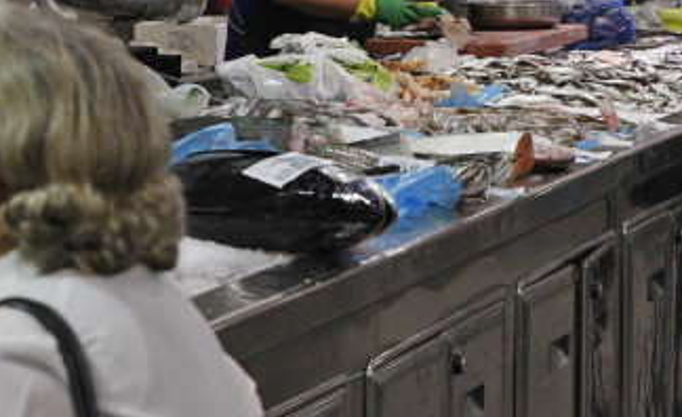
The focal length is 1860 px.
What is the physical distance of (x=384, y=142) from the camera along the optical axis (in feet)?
12.6

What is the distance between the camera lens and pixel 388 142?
3832mm

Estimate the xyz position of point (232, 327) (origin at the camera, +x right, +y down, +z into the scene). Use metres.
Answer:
(-0.15, 0.16, 2.57)

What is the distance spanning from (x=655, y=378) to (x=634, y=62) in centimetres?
138

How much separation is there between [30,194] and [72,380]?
15cm

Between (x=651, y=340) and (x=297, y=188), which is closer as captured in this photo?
(x=297, y=188)

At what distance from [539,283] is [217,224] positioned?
0.95 m

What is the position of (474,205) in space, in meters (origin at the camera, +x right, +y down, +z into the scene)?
(0.25, -0.01, 3.53)

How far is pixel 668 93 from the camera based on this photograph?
515 cm

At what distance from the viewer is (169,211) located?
1531mm

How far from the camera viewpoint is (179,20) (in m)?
4.12

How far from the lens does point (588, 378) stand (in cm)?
410

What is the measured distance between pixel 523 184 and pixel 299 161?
0.78 m

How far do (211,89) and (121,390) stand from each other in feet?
11.1

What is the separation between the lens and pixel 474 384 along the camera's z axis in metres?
3.51

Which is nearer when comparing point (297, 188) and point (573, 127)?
point (297, 188)

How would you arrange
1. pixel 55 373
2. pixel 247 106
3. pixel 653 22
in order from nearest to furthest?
pixel 55 373 < pixel 247 106 < pixel 653 22

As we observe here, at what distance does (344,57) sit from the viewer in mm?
4631

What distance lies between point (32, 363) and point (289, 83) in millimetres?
2948

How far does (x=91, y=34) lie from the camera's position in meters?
1.56

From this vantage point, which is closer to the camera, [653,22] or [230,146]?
[230,146]

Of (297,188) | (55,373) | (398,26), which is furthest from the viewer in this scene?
(398,26)

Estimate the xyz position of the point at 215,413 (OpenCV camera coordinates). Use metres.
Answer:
(-0.10, 0.17, 1.55)
